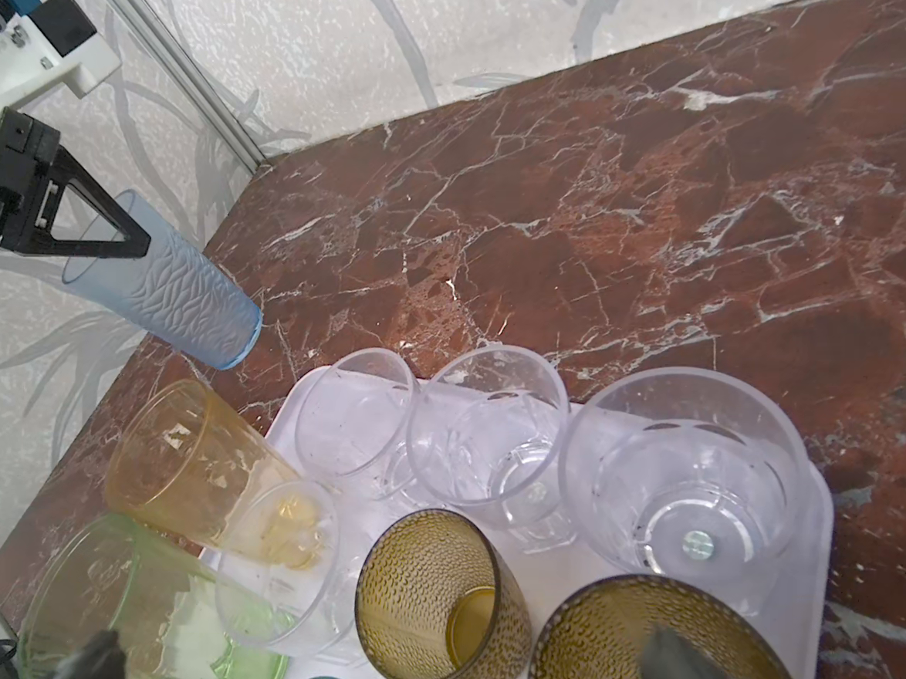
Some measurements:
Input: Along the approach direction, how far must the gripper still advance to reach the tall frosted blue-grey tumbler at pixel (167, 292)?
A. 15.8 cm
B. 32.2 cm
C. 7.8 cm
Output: B
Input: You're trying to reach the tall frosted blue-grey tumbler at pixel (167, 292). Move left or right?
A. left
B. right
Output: A
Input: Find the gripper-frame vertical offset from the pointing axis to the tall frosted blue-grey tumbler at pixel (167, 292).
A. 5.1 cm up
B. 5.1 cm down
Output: B
